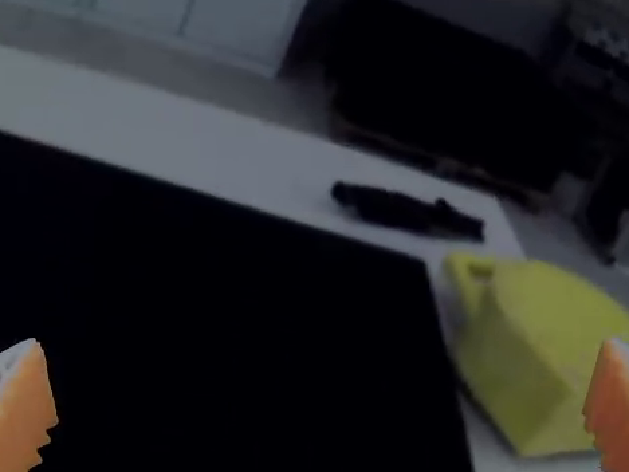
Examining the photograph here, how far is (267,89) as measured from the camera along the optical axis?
10.313ft

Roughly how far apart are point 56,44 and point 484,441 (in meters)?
2.693

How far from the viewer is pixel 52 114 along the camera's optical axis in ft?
2.515

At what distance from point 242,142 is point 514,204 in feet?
7.634

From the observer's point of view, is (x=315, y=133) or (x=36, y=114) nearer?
(x=36, y=114)

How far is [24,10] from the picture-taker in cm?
302.4

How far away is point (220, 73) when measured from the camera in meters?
3.130

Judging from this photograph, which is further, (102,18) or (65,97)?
(102,18)

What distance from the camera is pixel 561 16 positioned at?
3495 mm

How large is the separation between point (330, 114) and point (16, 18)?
1.473 meters

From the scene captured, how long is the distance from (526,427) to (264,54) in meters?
2.880

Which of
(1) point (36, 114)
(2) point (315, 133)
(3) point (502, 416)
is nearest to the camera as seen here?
(3) point (502, 416)

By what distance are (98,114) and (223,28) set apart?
2479 millimetres

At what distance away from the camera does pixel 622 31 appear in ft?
11.116

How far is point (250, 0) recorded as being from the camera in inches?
121.61

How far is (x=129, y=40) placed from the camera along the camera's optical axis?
3.098m

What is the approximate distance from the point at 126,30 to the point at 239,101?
2.317 feet

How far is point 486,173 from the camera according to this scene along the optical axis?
10.023 feet

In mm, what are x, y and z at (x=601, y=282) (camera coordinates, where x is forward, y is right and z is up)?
(2687, 1114, -177)

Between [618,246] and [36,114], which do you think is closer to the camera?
[36,114]

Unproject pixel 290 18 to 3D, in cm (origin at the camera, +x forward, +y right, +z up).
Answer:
(314.1, -10.5, 95.7)

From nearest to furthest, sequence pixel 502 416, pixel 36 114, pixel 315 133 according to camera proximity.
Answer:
pixel 502 416
pixel 36 114
pixel 315 133

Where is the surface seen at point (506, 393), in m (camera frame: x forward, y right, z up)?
(0.555, 0.150, -0.123)
